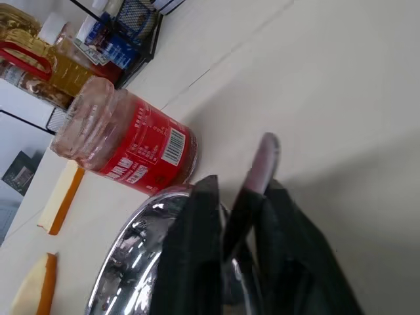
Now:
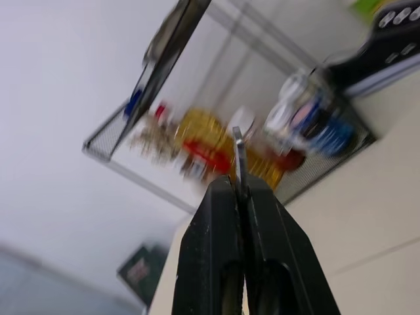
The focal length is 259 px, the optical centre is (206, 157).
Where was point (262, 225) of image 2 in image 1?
on the gripper
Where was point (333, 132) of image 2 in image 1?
[119, 49]
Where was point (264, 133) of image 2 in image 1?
[77, 40]
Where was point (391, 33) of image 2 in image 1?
out of view
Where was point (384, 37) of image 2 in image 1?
out of view
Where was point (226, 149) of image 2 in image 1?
[45, 55]
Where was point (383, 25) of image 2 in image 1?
out of view
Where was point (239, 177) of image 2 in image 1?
on the gripper
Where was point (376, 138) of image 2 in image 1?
[151, 57]
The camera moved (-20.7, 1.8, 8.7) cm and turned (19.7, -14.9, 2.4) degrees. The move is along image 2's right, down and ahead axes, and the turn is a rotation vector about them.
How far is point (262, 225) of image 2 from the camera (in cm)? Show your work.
Match in image 1: it moves with the camera, so can't triangulate
Depth by eye ≈ 6.6 cm
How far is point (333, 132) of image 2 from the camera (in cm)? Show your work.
Match in image 1: (119, 49)
Lens distortion: small
With the camera's turn undone = (119, 49) rotated by (-19.7, 14.9, -2.4) degrees = (191, 149)
Disparity in x = 191 − 333 = -142 px
Pixels from centre = 191 − 206 = -15 px
Depth = (focal length × move right − pixels from centre × move ahead) ÷ disparity = (259 × (-20.7) − (-15) × 8.7) ÷ (-142) = (-5361.3 − (-130.5)) ÷ (-142) = -5230.8 ÷ (-142) = 36.8 cm
